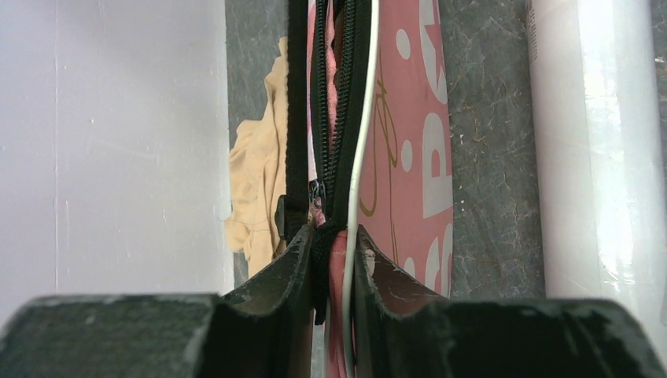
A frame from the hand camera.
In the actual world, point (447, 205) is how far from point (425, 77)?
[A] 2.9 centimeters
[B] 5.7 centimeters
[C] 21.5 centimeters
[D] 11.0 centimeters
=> D
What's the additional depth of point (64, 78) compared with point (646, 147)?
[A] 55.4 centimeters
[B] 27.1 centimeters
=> B
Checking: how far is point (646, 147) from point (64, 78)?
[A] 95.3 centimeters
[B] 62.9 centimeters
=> B
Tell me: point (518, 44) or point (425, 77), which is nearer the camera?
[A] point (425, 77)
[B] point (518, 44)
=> A
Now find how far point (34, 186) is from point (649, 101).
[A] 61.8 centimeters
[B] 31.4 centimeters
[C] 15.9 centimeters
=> A
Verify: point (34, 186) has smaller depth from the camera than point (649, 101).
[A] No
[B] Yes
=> A
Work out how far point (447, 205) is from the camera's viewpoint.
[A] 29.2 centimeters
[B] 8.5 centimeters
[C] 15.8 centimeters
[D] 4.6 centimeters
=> A
